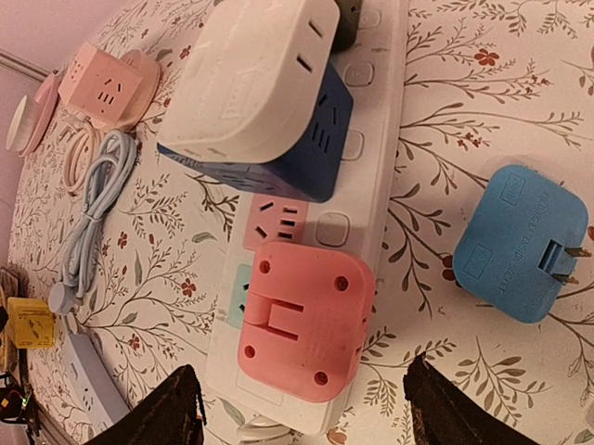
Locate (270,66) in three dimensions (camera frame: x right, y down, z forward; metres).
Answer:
(-0.007, -0.038, 0.071)

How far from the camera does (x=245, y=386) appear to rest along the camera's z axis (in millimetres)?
149

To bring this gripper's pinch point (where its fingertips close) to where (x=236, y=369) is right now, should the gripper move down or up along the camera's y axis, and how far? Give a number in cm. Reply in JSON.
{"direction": "down", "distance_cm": 2.7}

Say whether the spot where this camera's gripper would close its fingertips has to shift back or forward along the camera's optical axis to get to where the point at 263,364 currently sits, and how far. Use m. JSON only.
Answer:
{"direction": "forward", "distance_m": 0.036}

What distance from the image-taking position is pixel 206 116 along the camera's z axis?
3.19 inches

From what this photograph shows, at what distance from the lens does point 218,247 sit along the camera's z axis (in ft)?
0.696

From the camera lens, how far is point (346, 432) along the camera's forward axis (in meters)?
0.149

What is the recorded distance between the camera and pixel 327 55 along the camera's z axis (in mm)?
82

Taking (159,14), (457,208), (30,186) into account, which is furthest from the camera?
(30,186)

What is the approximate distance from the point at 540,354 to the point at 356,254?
0.355 feet

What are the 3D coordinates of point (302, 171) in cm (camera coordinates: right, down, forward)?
(0.1, -1.8, 11.9)

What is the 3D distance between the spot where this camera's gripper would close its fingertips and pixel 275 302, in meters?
0.045

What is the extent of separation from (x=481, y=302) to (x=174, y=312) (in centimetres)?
20.6

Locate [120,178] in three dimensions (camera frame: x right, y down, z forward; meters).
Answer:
(-0.173, -0.041, 0.272)

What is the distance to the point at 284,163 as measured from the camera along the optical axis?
0.359 feet

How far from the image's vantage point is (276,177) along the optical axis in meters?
0.115

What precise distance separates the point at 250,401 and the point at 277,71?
0.153 m

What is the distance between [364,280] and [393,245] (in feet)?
0.168

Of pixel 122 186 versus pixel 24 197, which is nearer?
pixel 122 186

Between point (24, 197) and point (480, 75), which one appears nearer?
point (480, 75)

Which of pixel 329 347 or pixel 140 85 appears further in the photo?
pixel 140 85

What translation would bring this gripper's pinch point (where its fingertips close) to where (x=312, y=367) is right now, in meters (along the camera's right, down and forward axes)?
(0.004, 0.007, 0.025)

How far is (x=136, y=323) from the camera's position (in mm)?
241

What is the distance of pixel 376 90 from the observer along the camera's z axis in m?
0.147

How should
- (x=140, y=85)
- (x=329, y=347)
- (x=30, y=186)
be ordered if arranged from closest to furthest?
(x=329, y=347)
(x=140, y=85)
(x=30, y=186)

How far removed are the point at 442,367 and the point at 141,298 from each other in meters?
0.232

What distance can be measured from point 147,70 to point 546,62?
13.42 inches
